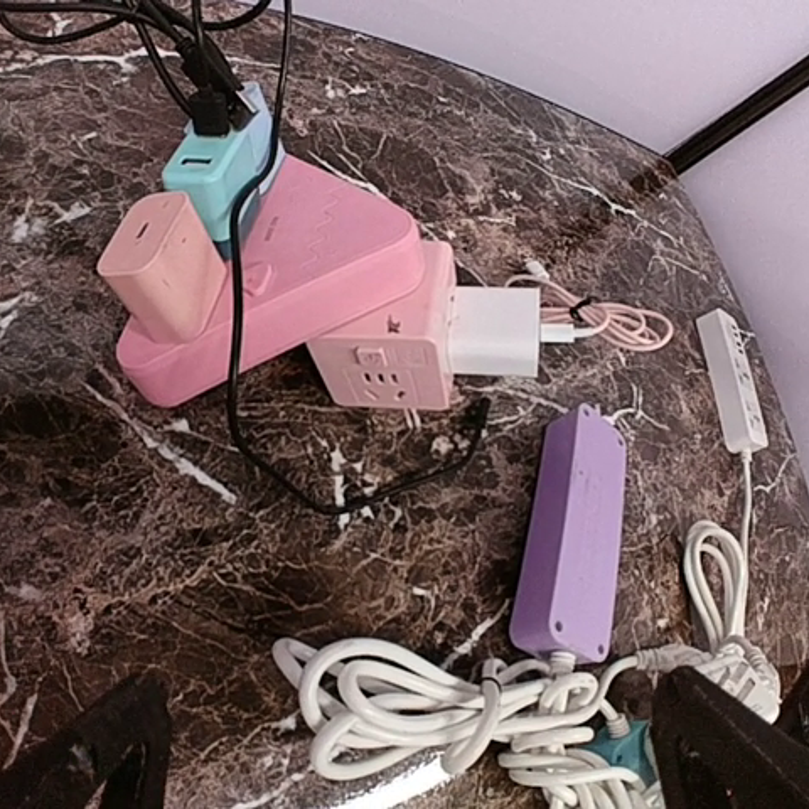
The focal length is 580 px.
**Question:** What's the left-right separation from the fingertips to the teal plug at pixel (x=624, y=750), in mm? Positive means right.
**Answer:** 122

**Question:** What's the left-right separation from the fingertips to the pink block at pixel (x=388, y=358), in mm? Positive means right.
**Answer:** -11

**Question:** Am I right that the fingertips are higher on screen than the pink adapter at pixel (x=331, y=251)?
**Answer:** no

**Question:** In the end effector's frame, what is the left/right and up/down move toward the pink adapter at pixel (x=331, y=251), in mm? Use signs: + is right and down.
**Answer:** (-33, -52)

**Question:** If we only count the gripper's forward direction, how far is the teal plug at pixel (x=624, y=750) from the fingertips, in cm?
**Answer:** 10.9

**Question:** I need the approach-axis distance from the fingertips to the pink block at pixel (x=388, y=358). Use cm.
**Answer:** 17.5

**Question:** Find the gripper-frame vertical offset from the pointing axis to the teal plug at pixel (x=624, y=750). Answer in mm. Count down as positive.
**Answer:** 203

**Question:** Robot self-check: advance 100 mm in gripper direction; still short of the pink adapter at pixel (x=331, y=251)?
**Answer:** yes

